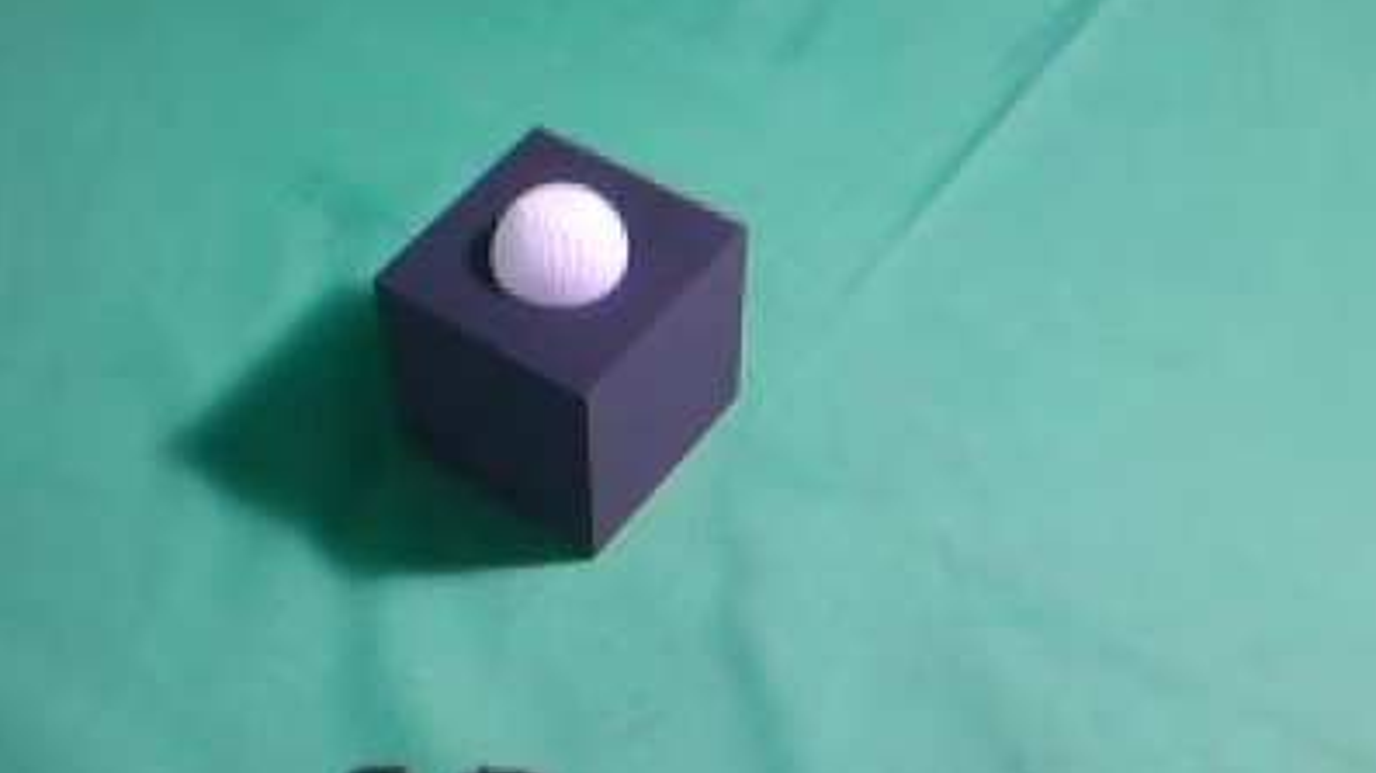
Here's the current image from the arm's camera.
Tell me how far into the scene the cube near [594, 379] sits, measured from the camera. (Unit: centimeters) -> 47.0cm
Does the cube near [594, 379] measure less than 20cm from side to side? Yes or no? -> Yes
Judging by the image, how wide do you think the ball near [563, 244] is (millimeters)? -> 40mm
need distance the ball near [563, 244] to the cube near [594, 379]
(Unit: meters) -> 0.044m
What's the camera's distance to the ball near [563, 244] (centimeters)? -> 49.0cm
